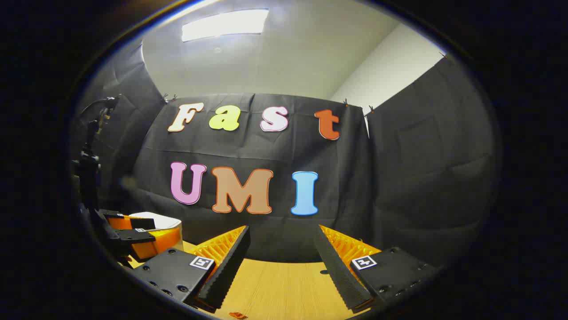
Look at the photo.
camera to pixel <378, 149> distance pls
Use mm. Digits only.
848
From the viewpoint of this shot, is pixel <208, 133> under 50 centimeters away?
no
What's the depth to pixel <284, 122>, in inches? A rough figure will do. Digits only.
37
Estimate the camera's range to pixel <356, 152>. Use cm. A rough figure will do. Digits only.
89
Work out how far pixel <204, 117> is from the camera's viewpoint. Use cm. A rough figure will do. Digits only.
94
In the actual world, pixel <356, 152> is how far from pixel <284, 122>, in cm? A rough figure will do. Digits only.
54
